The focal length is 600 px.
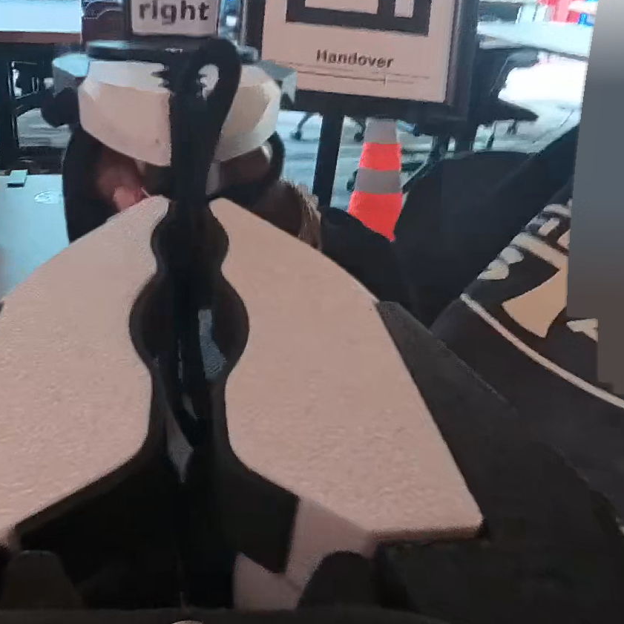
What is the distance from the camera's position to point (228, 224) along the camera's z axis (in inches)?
4.43

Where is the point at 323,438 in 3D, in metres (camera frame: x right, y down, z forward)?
(0.000, 0.015, 0.077)

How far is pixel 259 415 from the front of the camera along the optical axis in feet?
0.255

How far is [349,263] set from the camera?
1.243ft

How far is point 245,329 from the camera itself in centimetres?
9.2

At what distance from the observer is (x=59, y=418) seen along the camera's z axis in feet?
0.237

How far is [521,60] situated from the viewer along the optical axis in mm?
2847

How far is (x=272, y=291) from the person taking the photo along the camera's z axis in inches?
3.86

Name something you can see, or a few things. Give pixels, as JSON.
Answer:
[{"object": "black cord", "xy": [194, 154]}]

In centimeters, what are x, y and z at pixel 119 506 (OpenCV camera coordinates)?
(-2.3, 2.2, 6.8)

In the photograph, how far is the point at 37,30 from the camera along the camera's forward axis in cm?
148.6
